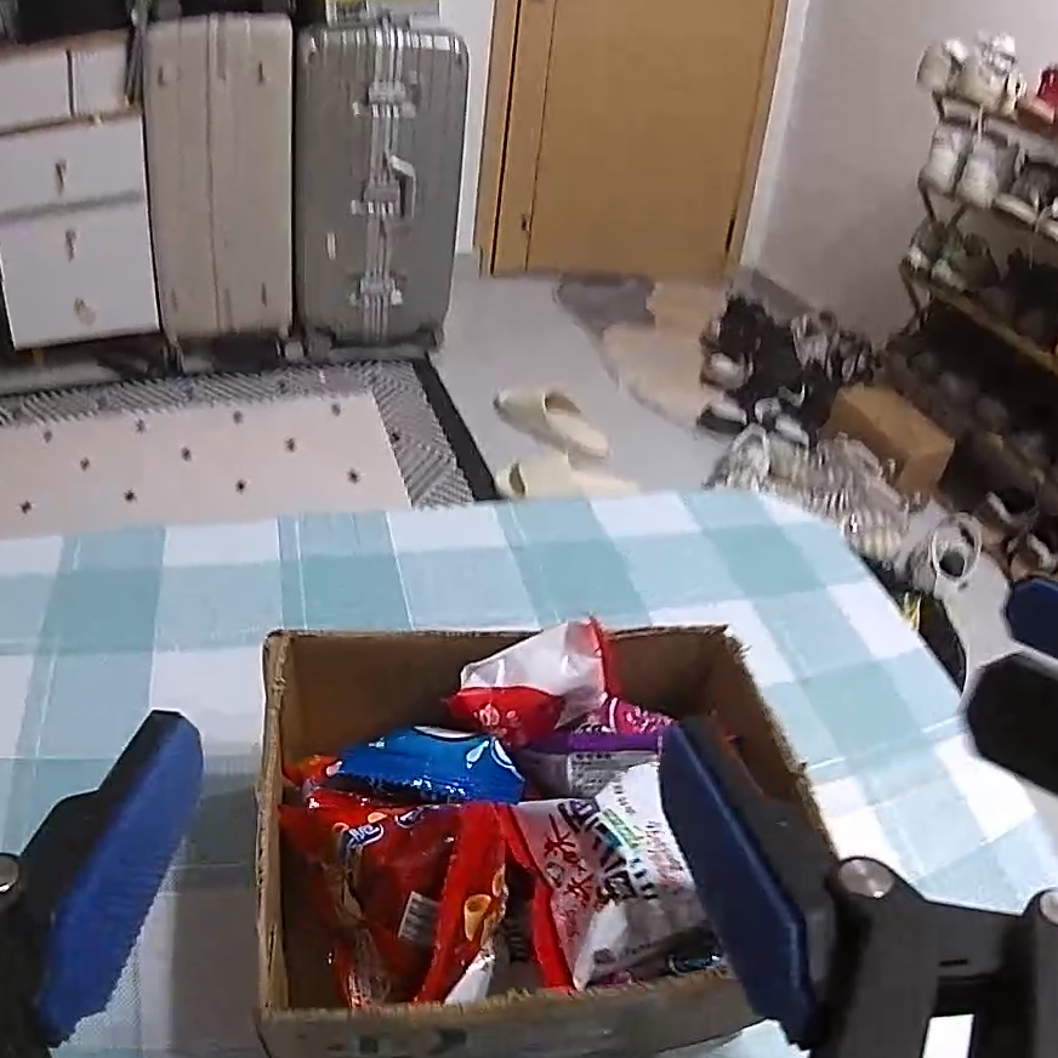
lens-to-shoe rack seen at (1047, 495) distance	44.8 inches
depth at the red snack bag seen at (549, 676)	10.8 inches
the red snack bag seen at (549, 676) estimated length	2.5 inches
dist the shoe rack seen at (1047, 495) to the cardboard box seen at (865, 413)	17.7 inches
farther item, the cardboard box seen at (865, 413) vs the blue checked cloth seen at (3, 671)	the cardboard box
